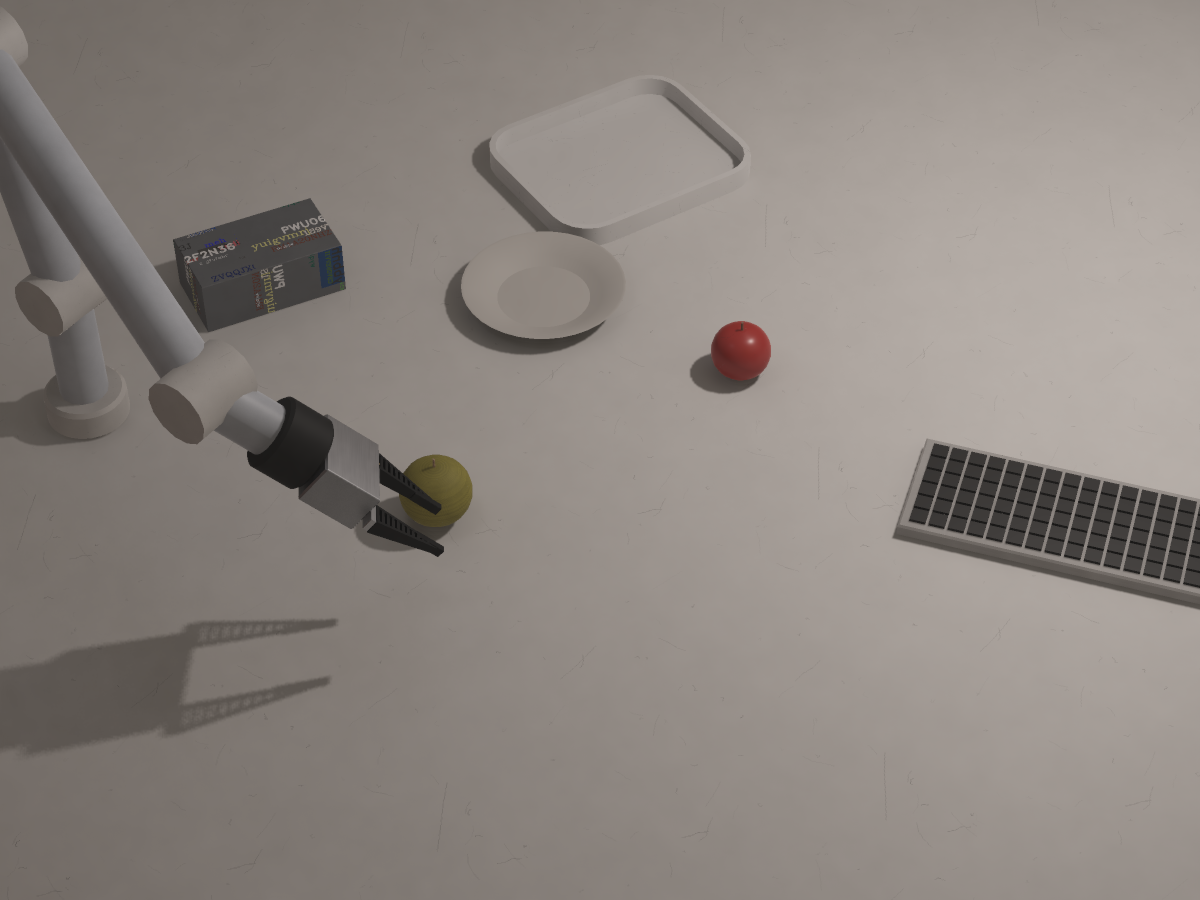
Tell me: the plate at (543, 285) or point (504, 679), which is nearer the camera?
point (504, 679)
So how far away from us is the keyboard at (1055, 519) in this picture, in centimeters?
235 centimetres
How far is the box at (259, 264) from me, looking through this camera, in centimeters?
255 centimetres
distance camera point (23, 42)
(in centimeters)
220 centimetres
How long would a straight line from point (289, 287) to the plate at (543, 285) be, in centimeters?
27 centimetres
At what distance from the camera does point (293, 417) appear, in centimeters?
210 centimetres
